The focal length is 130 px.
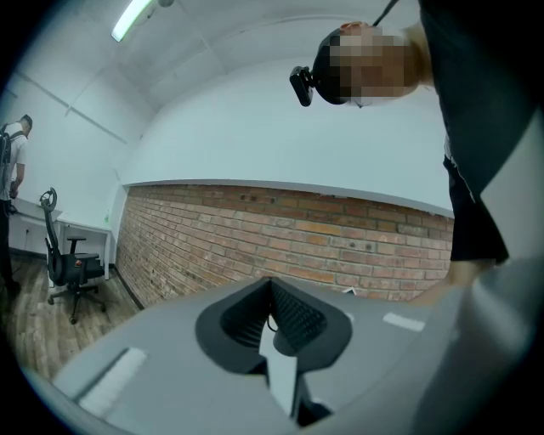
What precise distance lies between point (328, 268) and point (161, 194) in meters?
1.52

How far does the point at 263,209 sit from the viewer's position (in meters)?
0.71

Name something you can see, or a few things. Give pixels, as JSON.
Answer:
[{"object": "tea bag", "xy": [277, 362]}]

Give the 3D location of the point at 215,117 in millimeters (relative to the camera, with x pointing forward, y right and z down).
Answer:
(826, -447, -797)

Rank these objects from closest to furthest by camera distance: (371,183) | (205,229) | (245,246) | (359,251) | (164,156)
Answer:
(371,183)
(359,251)
(245,246)
(205,229)
(164,156)

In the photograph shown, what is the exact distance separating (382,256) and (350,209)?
285 millimetres

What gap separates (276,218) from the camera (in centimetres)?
68.4

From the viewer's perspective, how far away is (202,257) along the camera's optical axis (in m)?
0.76

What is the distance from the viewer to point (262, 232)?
690 millimetres

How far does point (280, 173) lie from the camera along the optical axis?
57.3cm

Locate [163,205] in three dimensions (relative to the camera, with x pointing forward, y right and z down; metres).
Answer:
(0.993, -1.006, -0.115)

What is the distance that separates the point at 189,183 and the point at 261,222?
0.61 meters

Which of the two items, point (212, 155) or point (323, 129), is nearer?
point (323, 129)

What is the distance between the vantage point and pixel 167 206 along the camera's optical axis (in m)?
0.97

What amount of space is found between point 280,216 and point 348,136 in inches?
21.40

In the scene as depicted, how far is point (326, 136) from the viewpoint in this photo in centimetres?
54.7

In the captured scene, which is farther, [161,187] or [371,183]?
[161,187]

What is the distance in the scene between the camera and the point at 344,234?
577 mm
